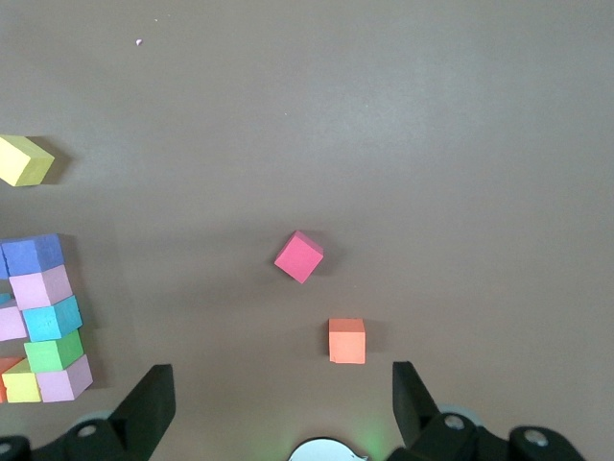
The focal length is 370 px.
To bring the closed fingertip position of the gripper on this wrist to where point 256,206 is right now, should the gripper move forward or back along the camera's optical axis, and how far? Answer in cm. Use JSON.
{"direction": "forward", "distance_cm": 49.7}

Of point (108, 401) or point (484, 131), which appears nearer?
point (484, 131)

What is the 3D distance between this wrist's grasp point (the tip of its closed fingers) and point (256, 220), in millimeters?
514

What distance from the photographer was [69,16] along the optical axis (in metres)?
0.614

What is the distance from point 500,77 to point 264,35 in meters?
0.395

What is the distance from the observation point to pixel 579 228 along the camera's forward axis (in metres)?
0.646

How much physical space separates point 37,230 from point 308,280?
1.679 feet

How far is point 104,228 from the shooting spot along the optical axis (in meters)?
0.679

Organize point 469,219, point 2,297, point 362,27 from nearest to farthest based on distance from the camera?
point 362,27 < point 469,219 < point 2,297

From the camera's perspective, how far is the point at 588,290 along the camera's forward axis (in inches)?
26.25

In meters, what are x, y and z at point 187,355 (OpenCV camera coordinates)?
(-0.237, 0.241, 0.720)

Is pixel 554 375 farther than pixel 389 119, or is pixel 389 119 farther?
pixel 554 375

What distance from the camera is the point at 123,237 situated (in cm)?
68.1

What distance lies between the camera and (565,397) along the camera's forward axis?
0.707 metres

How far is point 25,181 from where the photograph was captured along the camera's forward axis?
62.7cm

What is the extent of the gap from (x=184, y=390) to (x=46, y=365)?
249 millimetres

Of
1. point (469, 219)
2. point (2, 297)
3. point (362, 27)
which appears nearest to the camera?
point (362, 27)

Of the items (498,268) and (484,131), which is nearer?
(484,131)

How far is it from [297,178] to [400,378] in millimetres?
534

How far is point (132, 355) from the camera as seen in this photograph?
2.376 ft

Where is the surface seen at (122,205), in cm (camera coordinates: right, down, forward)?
(-33.8, -4.9, 66.9)

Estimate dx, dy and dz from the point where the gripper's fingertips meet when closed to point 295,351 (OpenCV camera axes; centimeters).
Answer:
(-1.6, 16.9, 54.6)

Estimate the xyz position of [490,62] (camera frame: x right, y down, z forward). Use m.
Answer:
(0.298, -0.277, 0.603)

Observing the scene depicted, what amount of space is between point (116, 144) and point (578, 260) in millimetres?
846

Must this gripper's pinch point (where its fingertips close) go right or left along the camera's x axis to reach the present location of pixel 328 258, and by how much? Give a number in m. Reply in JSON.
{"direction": "right", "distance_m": 0.046}

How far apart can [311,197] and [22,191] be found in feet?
1.730

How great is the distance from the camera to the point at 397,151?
2.082 feet
